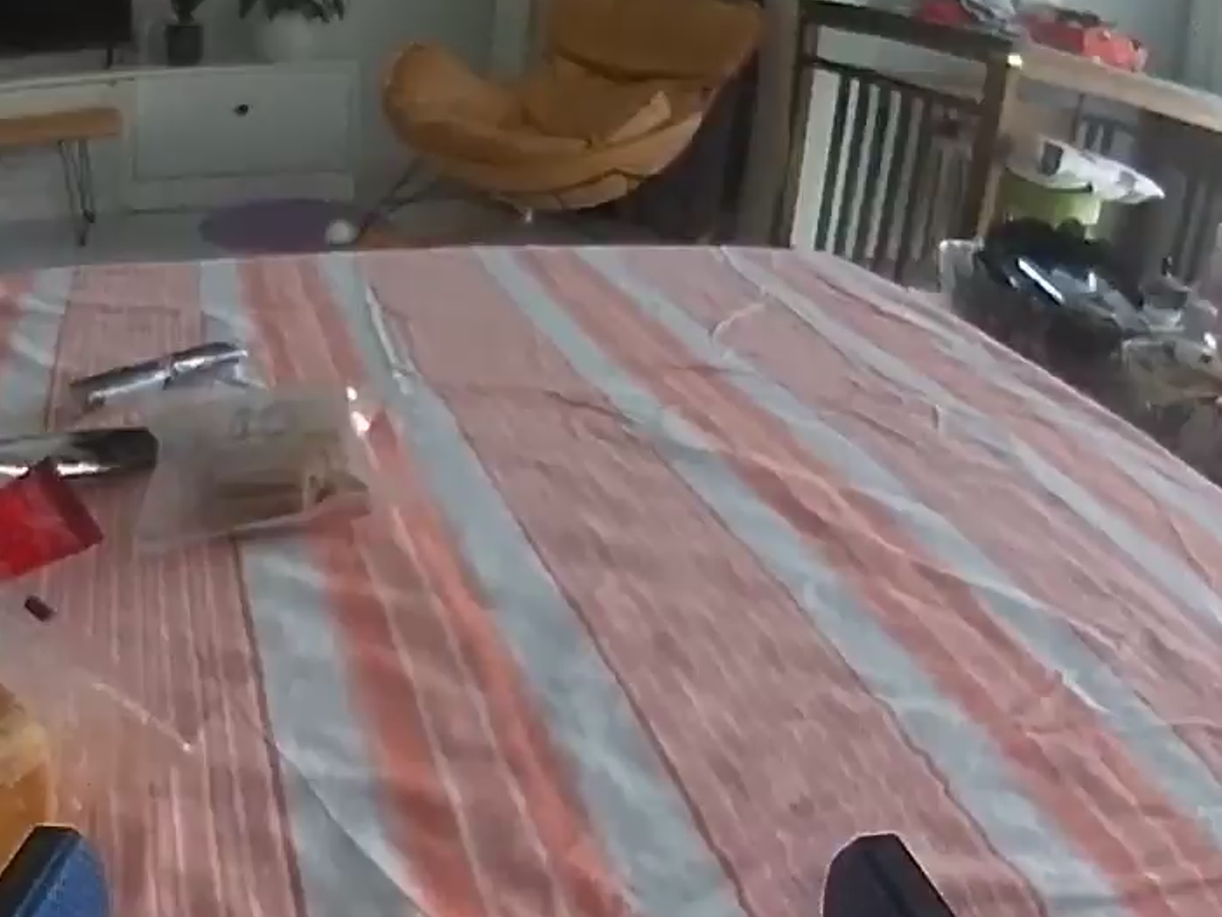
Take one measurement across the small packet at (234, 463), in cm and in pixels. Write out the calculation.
Actual size ≈ 10.1 cm
Edges: (152, 477), (369, 442)
Size in the image = √((369 - 152)² + (477 - 442)²) = 220 px
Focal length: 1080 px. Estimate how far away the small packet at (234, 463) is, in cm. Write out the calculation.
Distance from the camera = focal length · actual size / size in the image = 1080 · 10.1 / 220 = 49.6 cm
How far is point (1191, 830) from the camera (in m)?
0.31
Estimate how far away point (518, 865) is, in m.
0.29
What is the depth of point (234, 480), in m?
0.44
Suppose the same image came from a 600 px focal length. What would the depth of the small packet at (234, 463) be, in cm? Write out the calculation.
Distance from the camera = focal length · actual size / size in the image = 600 · 10.1 / 220 = 27.5 cm
